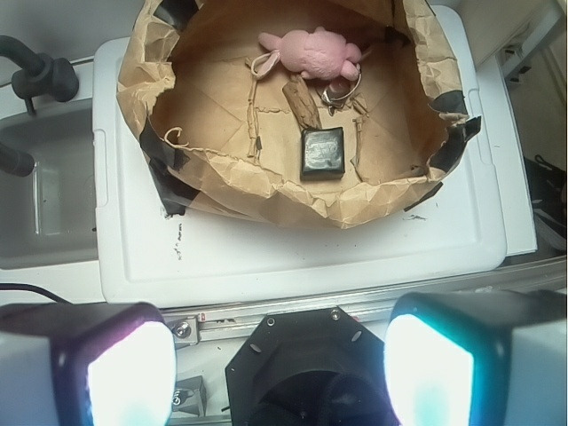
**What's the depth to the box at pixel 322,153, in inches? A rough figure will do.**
approx. 11 in

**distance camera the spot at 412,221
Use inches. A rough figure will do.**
approx. 12 in

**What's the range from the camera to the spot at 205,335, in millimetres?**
approx. 283 mm

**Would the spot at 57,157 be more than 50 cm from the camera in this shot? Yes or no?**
no

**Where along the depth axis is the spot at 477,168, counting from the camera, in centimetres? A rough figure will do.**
approx. 30 cm

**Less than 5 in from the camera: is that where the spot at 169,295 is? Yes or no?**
no

